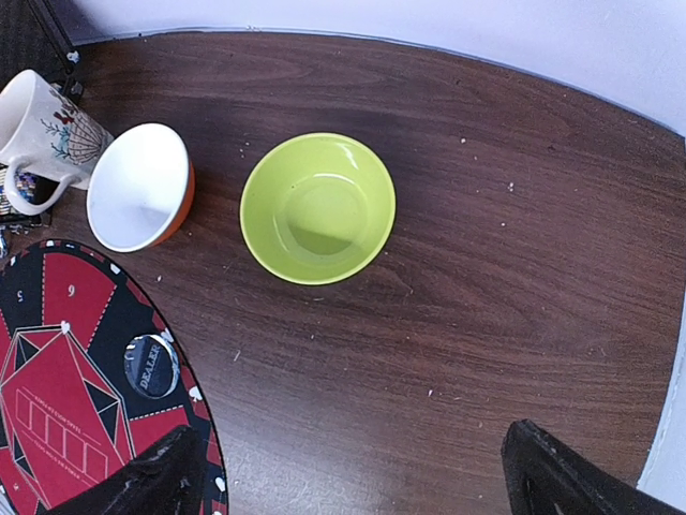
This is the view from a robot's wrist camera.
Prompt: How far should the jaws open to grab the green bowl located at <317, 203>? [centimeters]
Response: About 11.3 cm, judging by the image.

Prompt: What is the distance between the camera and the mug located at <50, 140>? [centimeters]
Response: Maybe 24.7 cm.

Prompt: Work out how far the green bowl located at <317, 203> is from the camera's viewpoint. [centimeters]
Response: Close to 29.7 cm.

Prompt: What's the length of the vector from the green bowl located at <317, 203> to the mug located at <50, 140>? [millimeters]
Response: 262 mm or so.

